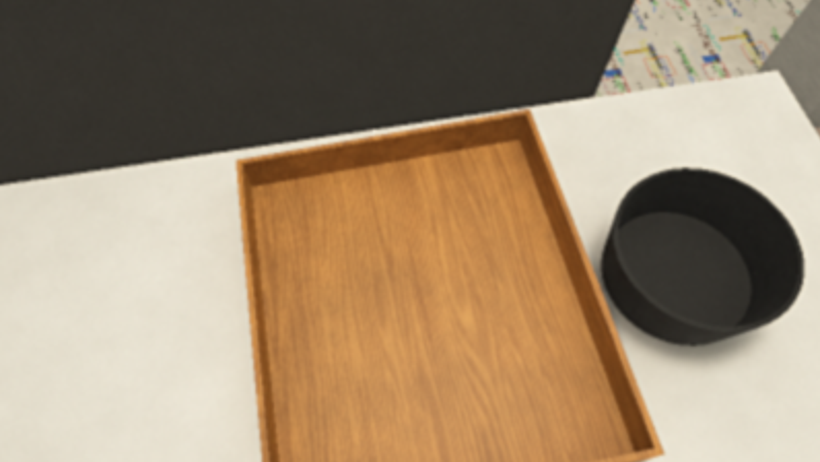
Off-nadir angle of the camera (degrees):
28
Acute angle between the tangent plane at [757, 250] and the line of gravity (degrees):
8
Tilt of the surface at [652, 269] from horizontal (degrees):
0
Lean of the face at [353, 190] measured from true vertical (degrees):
90
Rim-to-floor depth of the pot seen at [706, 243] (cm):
6
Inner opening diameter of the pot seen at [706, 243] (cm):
14
